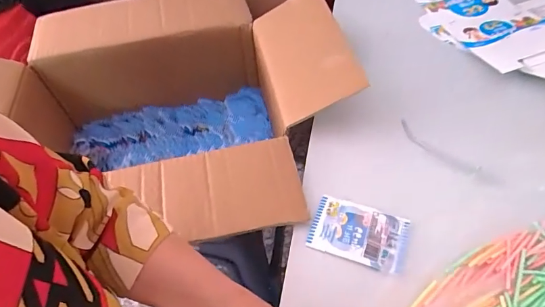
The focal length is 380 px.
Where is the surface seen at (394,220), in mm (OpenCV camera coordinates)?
(139, 76, 436)

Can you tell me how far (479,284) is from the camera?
38.7cm

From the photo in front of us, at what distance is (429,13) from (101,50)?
0.568 m

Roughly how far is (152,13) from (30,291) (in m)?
0.571

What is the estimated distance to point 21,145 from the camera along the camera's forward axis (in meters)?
0.266

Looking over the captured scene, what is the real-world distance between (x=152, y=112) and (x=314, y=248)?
469 millimetres

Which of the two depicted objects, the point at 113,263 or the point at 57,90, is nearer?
the point at 113,263

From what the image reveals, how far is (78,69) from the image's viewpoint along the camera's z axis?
2.139 ft

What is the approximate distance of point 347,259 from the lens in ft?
1.354

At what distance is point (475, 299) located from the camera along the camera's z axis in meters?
0.379

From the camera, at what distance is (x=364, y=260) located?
0.409m

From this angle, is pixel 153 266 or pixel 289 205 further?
pixel 289 205

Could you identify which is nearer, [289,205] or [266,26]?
[289,205]

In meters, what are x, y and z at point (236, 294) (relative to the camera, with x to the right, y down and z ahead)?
(-0.027, 0.104, 0.283)

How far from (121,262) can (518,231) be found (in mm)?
400

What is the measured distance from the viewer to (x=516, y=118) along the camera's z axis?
0.484 metres

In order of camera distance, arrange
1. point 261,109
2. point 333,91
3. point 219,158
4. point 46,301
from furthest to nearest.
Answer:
1. point 261,109
2. point 333,91
3. point 219,158
4. point 46,301

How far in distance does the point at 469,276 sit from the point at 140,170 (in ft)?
1.284

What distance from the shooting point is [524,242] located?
1.323ft

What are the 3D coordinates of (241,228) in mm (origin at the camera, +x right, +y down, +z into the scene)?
(-34, 84, 428)

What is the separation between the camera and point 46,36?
2.240 ft

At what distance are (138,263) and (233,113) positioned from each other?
19.12 inches

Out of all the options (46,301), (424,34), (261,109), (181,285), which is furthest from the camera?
(261,109)
